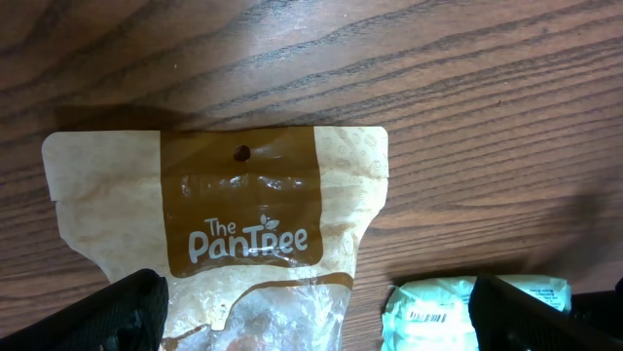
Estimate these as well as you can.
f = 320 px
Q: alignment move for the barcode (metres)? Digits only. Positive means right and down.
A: 0.077, 0.115
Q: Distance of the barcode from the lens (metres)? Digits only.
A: 0.222
